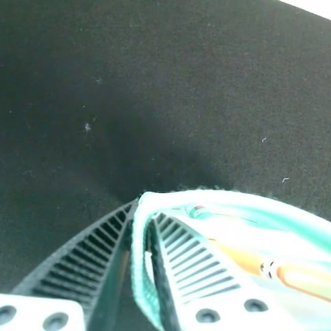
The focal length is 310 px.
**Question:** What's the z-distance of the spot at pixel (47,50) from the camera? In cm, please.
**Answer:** 22.3

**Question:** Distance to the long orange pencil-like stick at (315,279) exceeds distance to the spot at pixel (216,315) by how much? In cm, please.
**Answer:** 7.2

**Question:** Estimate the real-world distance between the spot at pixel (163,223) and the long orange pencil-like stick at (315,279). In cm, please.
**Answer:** 8.1

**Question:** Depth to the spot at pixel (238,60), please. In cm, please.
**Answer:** 25.2

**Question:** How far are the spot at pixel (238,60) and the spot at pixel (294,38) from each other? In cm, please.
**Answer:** 5.2

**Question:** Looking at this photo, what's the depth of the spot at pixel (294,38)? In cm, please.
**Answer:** 25.8

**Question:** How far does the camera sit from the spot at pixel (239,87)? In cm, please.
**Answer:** 25.5

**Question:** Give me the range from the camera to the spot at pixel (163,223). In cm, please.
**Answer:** 12.0

